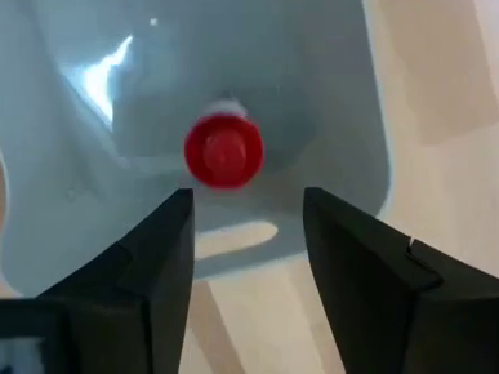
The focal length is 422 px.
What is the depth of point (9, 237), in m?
0.150
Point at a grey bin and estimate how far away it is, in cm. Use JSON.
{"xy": [324, 65], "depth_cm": 18.1}
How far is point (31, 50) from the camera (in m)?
0.193
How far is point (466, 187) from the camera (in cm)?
22.4
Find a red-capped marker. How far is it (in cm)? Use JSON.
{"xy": [223, 151], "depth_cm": 9.0}
